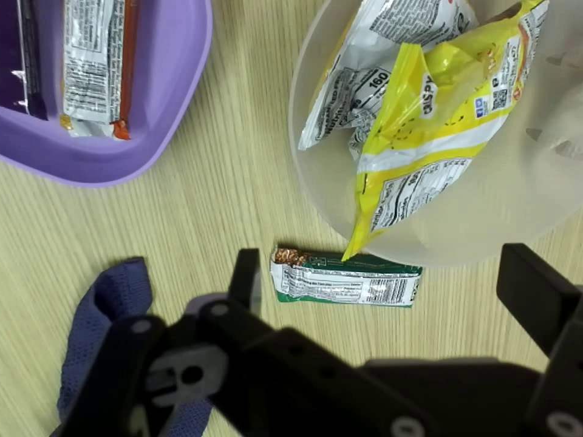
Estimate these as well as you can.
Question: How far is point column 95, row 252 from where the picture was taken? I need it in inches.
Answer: In this image, the depth of point column 95, row 252 is roughly 14.7 in.

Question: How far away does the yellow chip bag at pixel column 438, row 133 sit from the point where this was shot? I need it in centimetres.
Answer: From the viewpoint of this photo, the yellow chip bag at pixel column 438, row 133 is 21.9 cm away.

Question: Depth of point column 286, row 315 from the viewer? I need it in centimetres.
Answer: The camera sees point column 286, row 315 at a depth of 41.3 cm.

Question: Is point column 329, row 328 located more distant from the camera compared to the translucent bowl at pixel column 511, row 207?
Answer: yep

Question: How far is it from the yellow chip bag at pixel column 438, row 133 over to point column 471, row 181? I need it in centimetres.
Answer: The Euclidean distance from the yellow chip bag at pixel column 438, row 133 to point column 471, row 181 measures 14.1 cm.

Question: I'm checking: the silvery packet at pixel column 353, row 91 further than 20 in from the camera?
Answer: nope

